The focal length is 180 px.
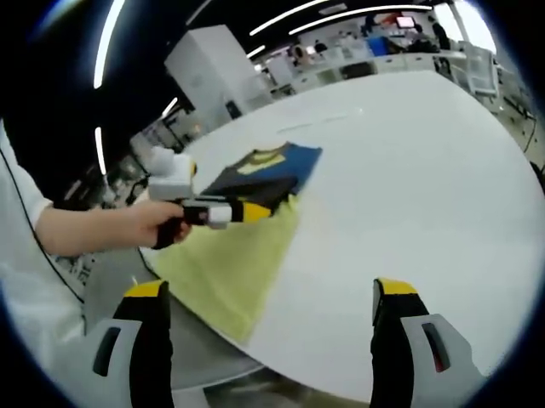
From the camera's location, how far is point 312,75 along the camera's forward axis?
1877 millimetres

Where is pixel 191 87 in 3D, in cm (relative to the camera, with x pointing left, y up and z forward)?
(149.5, 220.5, 268.0)

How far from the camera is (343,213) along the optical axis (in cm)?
23.3

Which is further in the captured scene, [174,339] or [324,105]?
[324,105]

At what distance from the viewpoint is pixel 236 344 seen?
0.545 feet

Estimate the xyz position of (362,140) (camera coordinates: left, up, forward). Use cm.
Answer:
(-19.3, 13.3, 32.8)

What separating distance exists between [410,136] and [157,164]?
43.3 cm

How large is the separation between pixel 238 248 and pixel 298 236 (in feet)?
0.343

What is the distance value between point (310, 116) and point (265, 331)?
623mm

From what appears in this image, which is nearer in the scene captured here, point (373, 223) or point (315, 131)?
point (373, 223)

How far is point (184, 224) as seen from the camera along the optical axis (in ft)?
0.783

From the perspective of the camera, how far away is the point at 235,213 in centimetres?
26.0

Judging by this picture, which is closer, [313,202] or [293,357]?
[293,357]

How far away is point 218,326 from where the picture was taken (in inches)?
7.66

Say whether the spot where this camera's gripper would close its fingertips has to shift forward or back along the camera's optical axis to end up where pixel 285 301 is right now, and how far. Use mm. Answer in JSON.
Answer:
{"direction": "forward", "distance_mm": 58}

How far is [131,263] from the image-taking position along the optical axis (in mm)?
491

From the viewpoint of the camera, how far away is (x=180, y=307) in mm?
276

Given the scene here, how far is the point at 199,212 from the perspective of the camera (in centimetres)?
23.2

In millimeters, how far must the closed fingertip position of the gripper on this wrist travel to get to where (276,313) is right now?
87

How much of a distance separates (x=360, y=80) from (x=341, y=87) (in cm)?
14.3

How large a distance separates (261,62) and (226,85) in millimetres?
3390

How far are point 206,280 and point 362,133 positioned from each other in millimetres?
433

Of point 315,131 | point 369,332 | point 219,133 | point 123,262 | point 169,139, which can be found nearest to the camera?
point 369,332

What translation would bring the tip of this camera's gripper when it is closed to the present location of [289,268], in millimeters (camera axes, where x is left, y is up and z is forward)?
(-14, -25, 89)

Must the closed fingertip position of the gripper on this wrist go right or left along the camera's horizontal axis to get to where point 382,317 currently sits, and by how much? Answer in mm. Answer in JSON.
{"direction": "right", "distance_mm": 42}

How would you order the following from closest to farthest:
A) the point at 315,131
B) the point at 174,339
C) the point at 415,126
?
the point at 174,339, the point at 415,126, the point at 315,131

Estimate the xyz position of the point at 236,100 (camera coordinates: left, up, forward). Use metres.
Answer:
(0.553, 1.697, 2.592)
